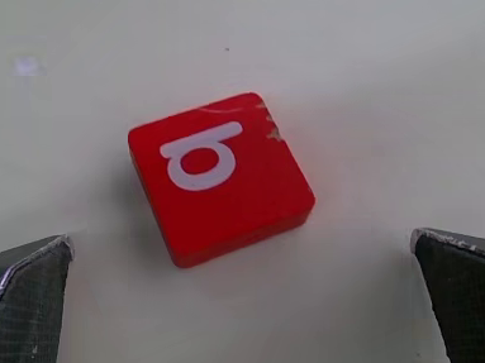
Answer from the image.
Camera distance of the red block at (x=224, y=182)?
101 mm.
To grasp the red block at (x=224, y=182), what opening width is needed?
30 mm.
